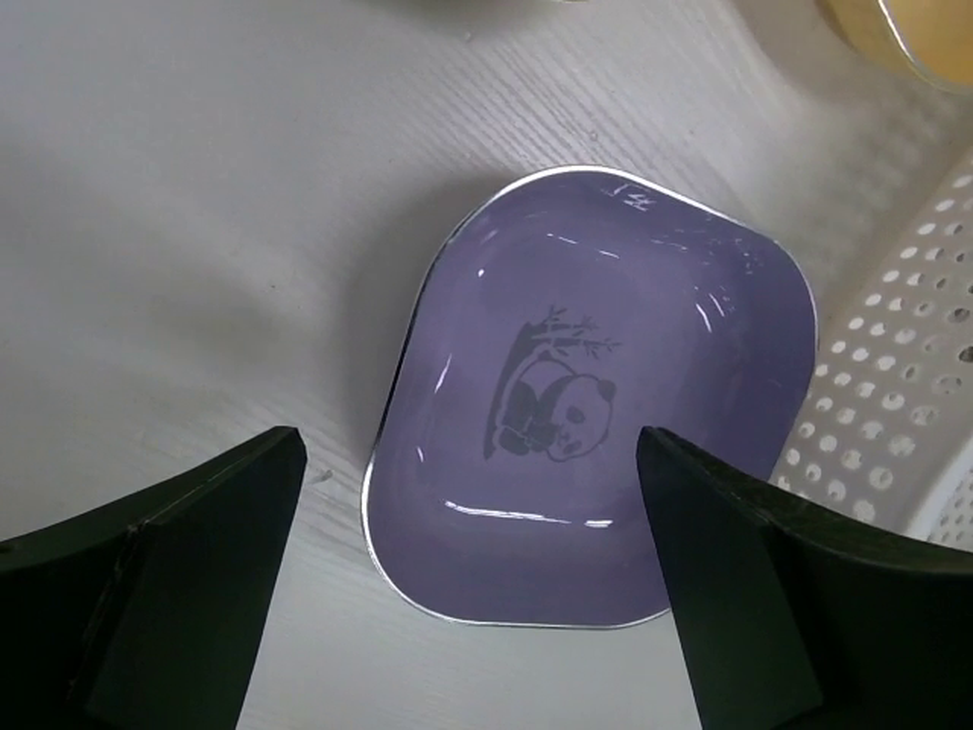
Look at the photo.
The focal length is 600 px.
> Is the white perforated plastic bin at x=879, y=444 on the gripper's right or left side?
right
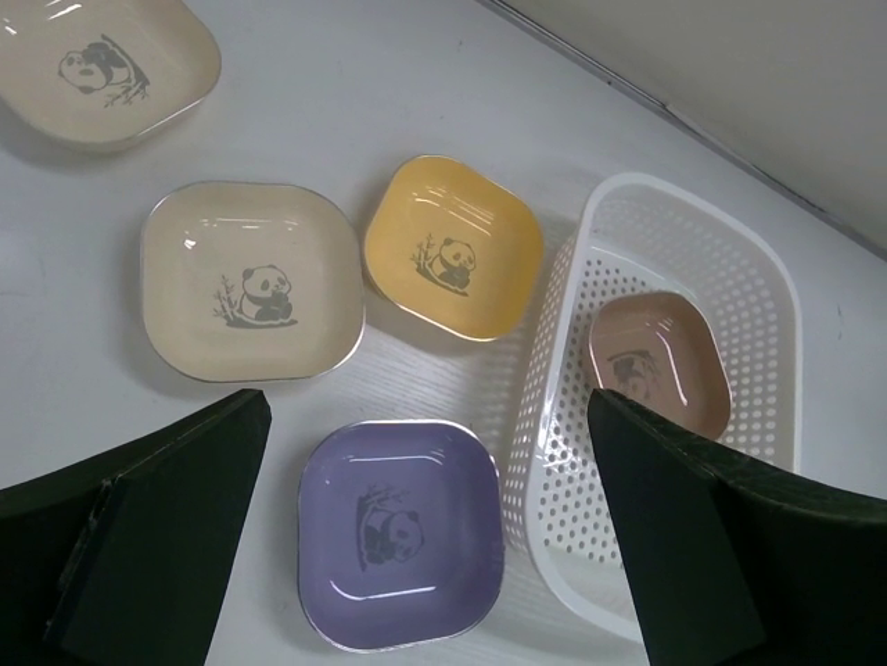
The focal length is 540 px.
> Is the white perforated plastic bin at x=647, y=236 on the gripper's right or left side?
right
